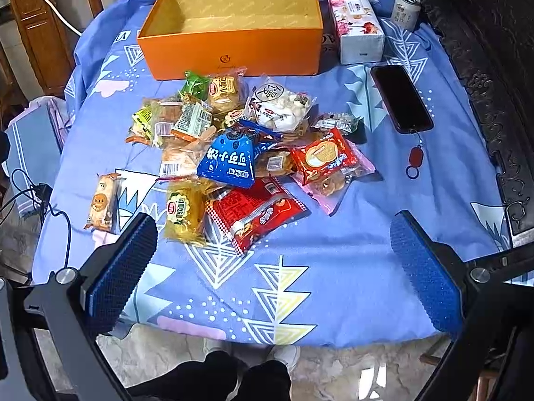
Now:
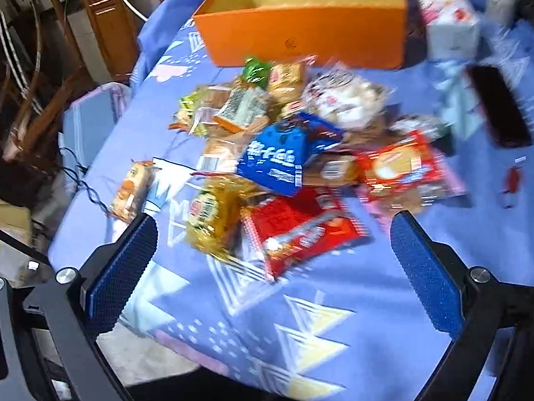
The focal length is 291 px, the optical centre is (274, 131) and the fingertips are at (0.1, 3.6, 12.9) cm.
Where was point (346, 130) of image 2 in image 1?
[281, 133]
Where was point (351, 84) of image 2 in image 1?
[282, 97]
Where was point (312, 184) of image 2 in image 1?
[260, 176]
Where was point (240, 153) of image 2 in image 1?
[199, 158]
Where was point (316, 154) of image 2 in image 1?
[260, 153]
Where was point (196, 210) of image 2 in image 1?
[173, 209]
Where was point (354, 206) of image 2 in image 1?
[294, 189]
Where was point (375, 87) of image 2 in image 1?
[301, 98]
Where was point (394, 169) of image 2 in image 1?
[321, 159]
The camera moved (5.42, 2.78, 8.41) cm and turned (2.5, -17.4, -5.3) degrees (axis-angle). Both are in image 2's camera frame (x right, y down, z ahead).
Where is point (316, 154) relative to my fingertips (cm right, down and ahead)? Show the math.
Match in image 1: (260, 153)
Lens distortion: small
Without the rotation = (260, 153) rotated by (-2.5, 17.4, 5.3) degrees = (347, 170)
Disparity in x = 347 - 316 = 31 px
Pixels from centre = 347 - 274 = 73 px
Depth = (focal length * move right - pixels from centre * move ahead) / disparity = (291 * 5.42 - 73 * 8.41) / 31 = (1577.22 - 613.93) / 31 = 963.29 / 31 = 31.1 cm
Right of the camera = (x - centre x) * depth / focal length = (316 - 274) * 31.1 / 291 = 4.5 cm
Down from the camera = (y - centre y) * depth / focal length = (154 - 131) * 31.1 / 291 = 2.5 cm
From the fingertips = (right, down, depth) - fingertips = (4.5, 2.5, 31.1) - (0.1, 3.6, 12.9) = (4.4, -1.1, 18.2) cm
Between the fingers? no
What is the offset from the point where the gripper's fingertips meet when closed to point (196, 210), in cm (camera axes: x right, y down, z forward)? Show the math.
Match in image 1: (173, 209)
Lens distortion: too large to triangulate
Depth ≈ 30.8 cm
Right of the camera ≈ -8.7 cm
Down from the camera ≈ 8.8 cm
From the fingertips = (right, down, depth) - fingertips = (-8.7, 8.8, 30.8) - (0.1, 3.6, 12.9) = (-8.8, 5.2, 17.9) cm
Between the fingers? no
